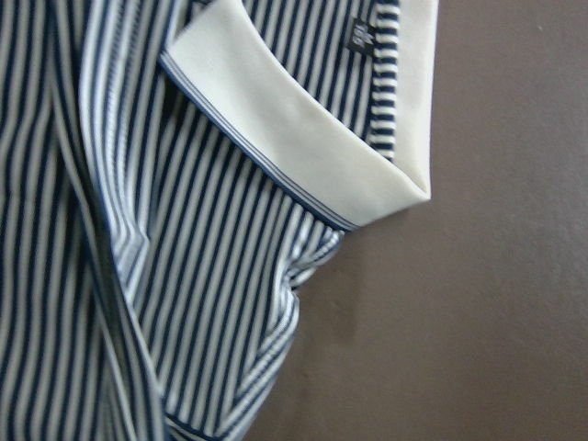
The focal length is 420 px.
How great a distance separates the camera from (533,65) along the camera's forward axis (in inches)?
8.74

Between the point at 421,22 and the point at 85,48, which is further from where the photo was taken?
the point at 421,22

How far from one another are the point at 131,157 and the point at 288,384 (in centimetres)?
12.6

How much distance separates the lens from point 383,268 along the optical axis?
0.688 feet

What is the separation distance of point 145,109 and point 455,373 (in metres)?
0.20

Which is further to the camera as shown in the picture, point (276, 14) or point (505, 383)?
point (505, 383)

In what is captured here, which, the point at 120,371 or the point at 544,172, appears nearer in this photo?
the point at 120,371

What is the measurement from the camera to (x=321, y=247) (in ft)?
0.63

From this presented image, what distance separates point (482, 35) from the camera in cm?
21.6

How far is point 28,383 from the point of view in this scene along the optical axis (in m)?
0.17

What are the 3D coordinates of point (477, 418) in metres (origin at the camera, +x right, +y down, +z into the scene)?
(0.094, 0.103, 0.219)

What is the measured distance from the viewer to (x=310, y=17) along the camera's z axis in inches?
7.77

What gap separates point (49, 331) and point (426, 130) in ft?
0.62

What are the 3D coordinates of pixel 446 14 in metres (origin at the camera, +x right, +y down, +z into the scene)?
(0.076, -0.103, 0.213)

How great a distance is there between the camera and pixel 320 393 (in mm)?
205

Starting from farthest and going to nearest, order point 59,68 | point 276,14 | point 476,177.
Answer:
1. point 476,177
2. point 276,14
3. point 59,68

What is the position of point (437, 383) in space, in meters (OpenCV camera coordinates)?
(0.072, 0.083, 0.215)

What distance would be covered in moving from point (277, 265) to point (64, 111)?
0.11 m

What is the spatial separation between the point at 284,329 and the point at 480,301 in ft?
0.34

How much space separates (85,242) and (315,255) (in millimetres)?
98

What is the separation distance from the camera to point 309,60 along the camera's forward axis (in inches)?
7.77

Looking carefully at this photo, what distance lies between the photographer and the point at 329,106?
0.650 feet

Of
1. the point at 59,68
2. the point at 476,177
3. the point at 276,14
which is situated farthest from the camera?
the point at 476,177
